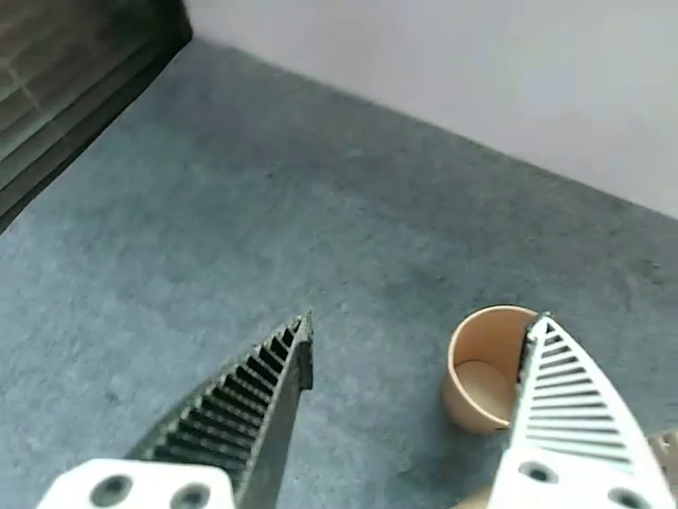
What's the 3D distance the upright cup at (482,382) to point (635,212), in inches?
8.4in
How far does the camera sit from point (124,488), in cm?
7.5cm
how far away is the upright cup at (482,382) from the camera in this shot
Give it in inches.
13.9in
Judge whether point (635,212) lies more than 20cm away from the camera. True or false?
True
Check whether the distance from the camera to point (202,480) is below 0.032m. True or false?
False
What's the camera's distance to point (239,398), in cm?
9.8cm
